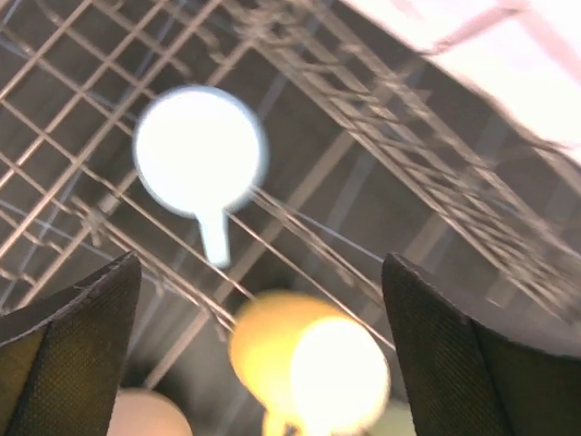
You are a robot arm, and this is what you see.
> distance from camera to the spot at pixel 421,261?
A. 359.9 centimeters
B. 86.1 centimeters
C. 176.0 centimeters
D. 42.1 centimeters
D.
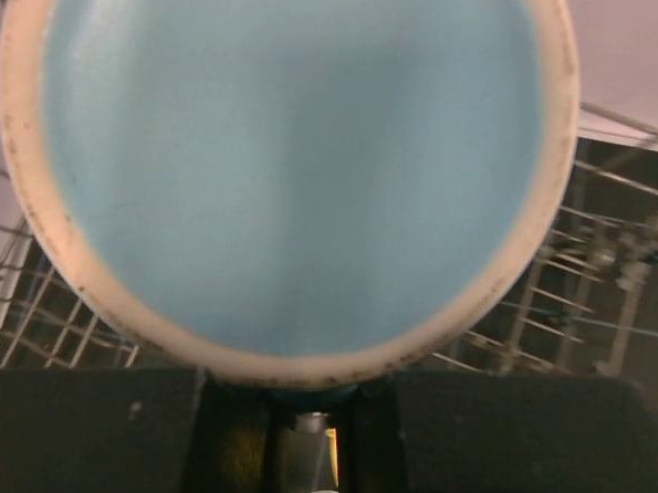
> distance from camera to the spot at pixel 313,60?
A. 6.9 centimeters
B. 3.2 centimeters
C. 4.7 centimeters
A.
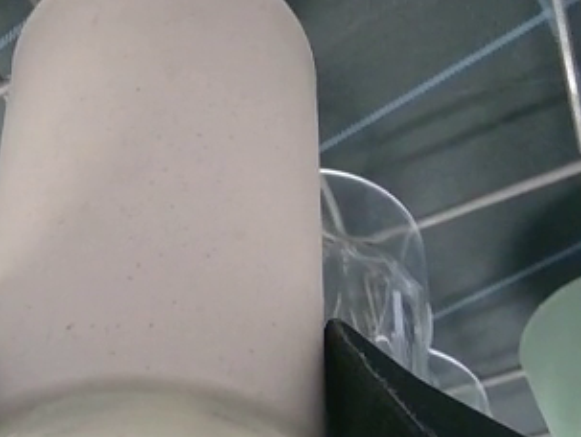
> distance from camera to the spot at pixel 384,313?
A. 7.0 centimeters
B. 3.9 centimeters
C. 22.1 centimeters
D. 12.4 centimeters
C.
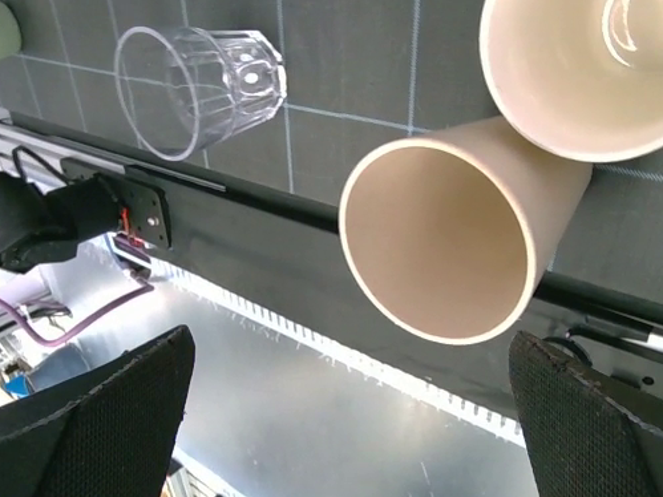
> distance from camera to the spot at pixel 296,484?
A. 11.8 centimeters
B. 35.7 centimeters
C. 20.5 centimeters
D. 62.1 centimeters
D.
